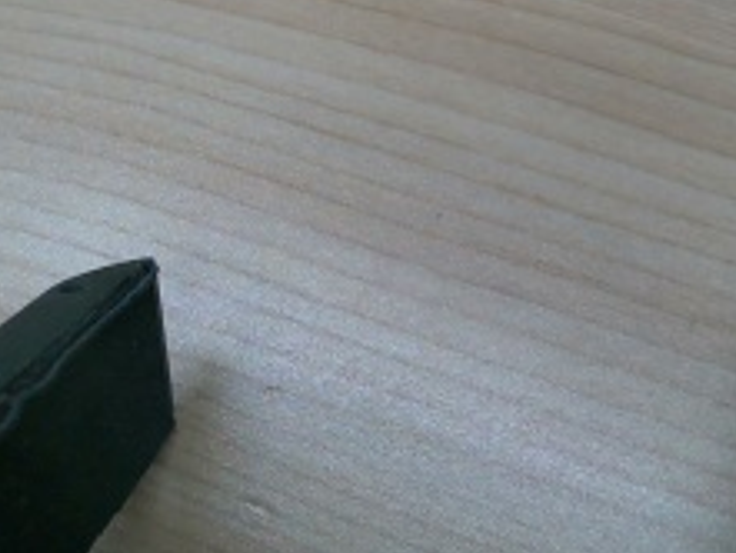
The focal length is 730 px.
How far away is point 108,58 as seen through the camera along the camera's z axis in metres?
0.131

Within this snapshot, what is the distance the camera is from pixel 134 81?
12.9cm

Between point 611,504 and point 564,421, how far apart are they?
0.040ft

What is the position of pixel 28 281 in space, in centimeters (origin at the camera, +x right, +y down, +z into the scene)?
(-5.1, 0.1, 11.6)

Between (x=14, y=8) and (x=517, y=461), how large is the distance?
0.395 feet

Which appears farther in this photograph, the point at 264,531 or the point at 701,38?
the point at 701,38

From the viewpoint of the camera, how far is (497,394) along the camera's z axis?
10.2 centimetres

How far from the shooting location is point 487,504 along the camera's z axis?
0.318 feet

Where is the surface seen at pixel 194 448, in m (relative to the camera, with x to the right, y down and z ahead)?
(-0.023, 0.024, 0.103)

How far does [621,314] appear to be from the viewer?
105 mm

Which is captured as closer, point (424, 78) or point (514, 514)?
point (514, 514)

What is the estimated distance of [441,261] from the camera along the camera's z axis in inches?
4.37

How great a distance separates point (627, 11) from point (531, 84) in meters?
0.025

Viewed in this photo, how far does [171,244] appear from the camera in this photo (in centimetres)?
11.6

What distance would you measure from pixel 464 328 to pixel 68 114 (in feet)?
0.252

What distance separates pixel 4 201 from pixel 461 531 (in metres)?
0.088

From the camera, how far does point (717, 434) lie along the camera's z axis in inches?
3.83

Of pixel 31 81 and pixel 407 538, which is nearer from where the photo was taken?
pixel 407 538

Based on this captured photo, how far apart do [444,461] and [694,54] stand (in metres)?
0.083

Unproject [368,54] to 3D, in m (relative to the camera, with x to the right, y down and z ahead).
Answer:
(0.000, -0.039, 0.127)

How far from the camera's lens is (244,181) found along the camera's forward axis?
11.9 centimetres
